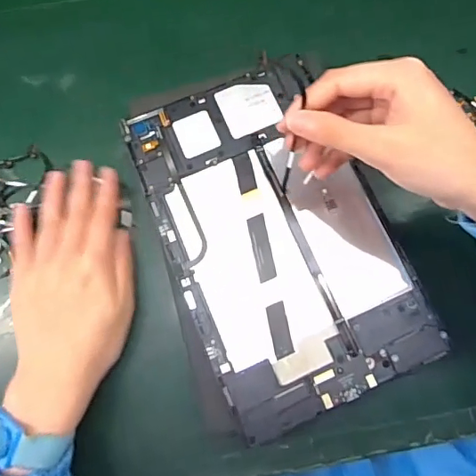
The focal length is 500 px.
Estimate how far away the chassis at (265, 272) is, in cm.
35.5
